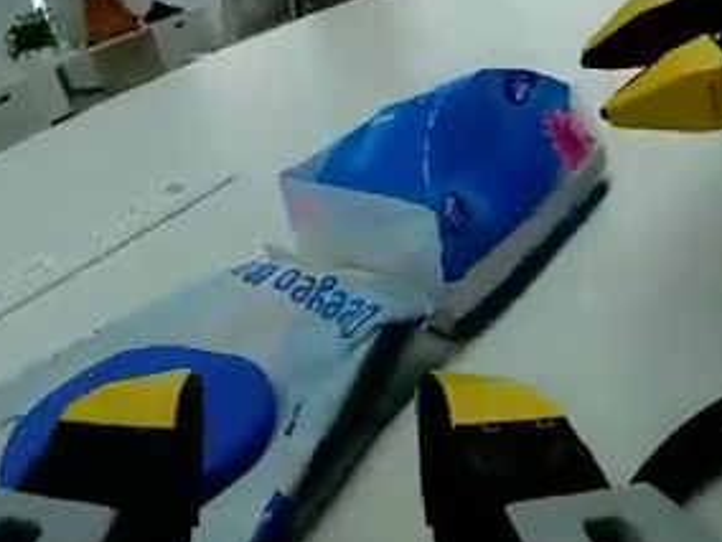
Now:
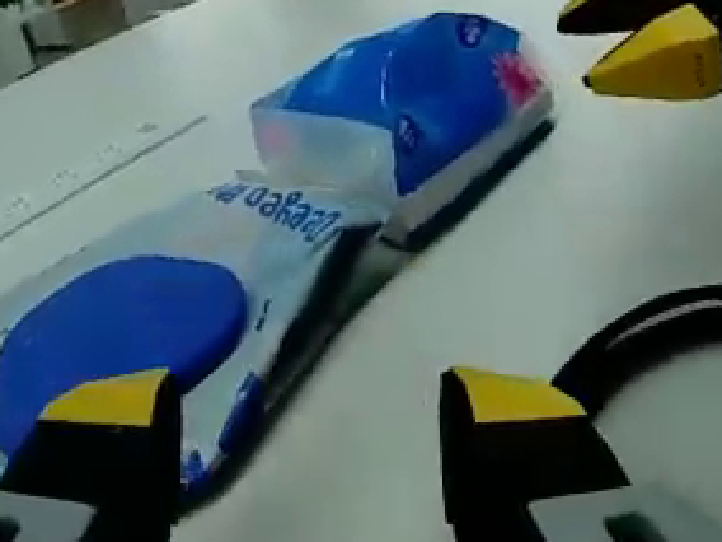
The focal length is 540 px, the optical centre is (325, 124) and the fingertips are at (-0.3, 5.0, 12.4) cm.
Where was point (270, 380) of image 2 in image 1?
[300, 496]
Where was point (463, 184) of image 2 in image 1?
[515, 263]
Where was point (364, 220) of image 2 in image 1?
[406, 314]
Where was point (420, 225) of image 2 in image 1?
[469, 311]
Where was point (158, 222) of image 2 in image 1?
[180, 304]
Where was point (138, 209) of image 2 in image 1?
[159, 288]
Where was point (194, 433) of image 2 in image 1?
out of view
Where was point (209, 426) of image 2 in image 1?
out of view
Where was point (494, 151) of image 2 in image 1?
[546, 222]
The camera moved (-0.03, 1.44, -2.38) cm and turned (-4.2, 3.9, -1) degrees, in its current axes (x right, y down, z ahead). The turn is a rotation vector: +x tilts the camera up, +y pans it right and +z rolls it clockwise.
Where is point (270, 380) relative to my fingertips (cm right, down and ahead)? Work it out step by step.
Match in image 1: (300, 496)
Lens distortion: too large to triangulate
Estimated depth ≈ 15.6 cm
Right of the camera ≈ -1.7 cm
Down from the camera ≈ 8.1 cm
Offset = (right, down, depth) - fingertips = (-1.7, 8.1, 15.6) - (-0.3, 5.0, 12.4) = (-1.4, 3.1, 3.2) cm
Between the fingers? no
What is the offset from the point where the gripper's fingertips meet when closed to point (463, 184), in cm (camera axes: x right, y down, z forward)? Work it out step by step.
Match in image 1: (515, 263)
Lens distortion: too large to triangulate
Estimated depth ≈ 23.2 cm
Right of the camera ≈ 6.1 cm
Down from the camera ≈ 2.6 cm
Offset = (right, down, depth) - fingertips = (6.1, 2.6, 23.2) - (-0.3, 5.0, 12.4) = (6.4, -2.4, 10.8) cm
Between the fingers? no
